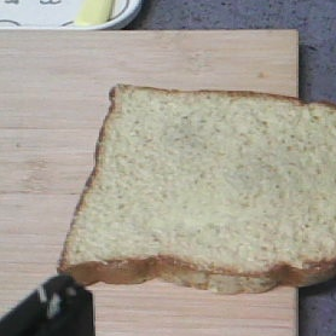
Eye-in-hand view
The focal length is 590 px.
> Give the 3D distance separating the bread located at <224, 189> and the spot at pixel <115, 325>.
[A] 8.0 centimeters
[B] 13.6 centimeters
[A]
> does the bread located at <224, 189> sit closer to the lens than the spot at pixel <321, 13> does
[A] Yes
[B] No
[A]
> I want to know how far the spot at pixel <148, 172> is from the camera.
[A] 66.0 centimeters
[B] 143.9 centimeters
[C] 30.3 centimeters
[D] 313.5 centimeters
[C]
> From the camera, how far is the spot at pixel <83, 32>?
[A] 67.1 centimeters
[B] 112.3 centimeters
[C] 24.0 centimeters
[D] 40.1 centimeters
[D]
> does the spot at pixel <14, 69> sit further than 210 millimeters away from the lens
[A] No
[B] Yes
[B]
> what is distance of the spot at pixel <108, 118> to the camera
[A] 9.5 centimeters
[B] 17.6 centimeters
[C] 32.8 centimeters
[C]
